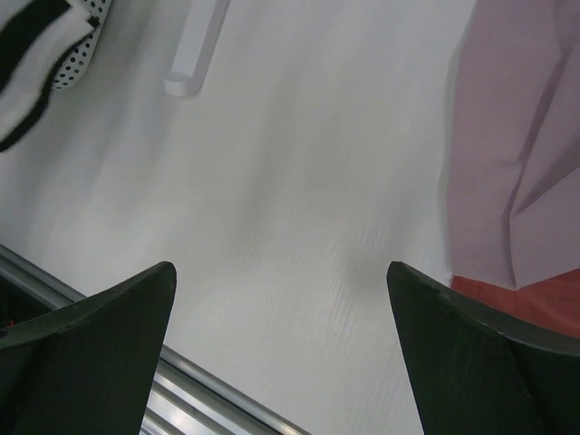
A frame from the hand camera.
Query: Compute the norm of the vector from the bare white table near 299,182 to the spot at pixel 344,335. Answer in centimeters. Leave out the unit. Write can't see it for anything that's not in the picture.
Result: 14.4
